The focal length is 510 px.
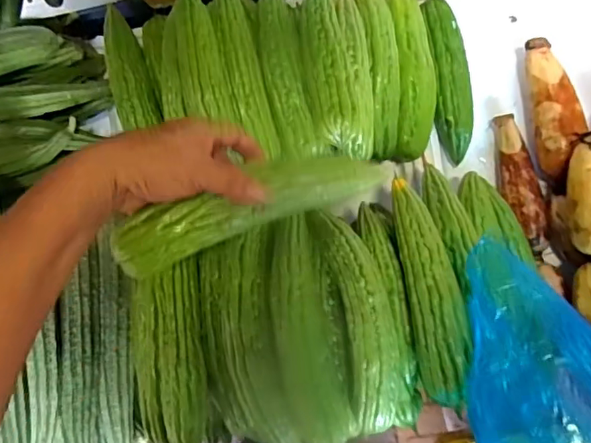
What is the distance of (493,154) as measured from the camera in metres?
0.778

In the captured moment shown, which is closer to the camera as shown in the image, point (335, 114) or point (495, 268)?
point (495, 268)

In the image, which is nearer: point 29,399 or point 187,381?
point 187,381

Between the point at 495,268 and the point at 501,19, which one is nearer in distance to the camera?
the point at 495,268

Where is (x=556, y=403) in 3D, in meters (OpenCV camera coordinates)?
(0.229, 0.159, 0.437)

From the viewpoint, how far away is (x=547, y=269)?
70.9cm

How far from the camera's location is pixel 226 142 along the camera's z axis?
0.449m

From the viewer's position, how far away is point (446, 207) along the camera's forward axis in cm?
61.6

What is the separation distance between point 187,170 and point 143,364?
337mm

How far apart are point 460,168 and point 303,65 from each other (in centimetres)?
31.2

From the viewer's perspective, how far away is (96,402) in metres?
0.721

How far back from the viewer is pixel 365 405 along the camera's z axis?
55.7 centimetres

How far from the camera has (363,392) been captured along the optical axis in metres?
0.556

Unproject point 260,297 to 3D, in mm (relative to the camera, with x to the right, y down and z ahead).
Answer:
(-39, 87, 589)

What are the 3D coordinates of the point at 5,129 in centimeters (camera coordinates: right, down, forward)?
(-42.1, -13.4, 76.7)

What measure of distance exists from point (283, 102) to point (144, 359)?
0.359 meters

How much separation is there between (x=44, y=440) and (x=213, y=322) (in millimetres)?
293

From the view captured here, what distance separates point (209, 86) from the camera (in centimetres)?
59.9

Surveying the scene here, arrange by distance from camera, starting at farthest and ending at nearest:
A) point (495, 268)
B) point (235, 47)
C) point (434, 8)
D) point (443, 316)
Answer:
point (434, 8) → point (235, 47) → point (443, 316) → point (495, 268)

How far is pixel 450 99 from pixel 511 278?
33.5 cm

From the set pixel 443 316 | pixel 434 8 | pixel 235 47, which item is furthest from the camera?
pixel 434 8

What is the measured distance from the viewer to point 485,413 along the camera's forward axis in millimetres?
490

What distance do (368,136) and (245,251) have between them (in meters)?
0.222
